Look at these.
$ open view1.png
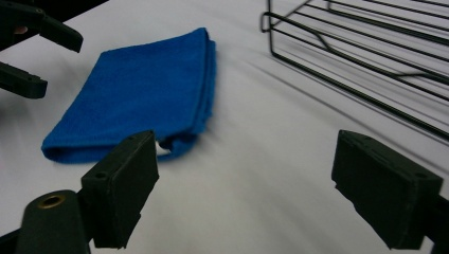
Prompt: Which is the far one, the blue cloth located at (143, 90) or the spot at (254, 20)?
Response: the spot at (254, 20)

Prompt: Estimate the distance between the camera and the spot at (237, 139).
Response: 0.198 m

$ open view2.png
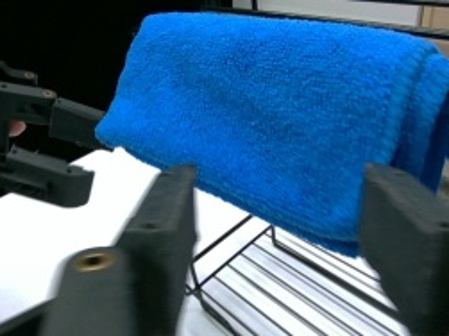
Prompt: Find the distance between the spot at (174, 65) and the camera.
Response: 0.189 m

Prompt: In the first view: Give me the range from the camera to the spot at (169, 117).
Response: 0.213 m

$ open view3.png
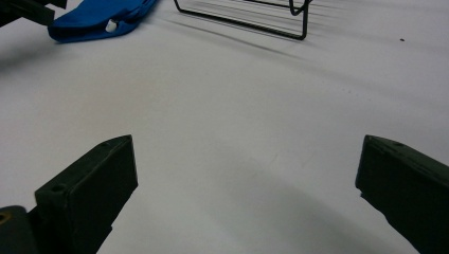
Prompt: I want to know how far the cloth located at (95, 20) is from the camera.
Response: 0.337 m

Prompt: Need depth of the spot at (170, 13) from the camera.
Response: 0.337 m

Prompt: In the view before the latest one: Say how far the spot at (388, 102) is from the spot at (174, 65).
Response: 0.103 m

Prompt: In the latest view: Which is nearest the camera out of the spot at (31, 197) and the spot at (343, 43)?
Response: the spot at (31, 197)

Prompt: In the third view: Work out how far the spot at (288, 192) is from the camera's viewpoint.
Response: 0.140 m

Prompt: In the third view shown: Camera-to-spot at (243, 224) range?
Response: 0.134 m

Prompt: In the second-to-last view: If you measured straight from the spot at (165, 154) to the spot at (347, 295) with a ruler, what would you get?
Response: 0.260 m

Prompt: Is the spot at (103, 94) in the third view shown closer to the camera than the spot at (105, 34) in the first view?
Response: yep

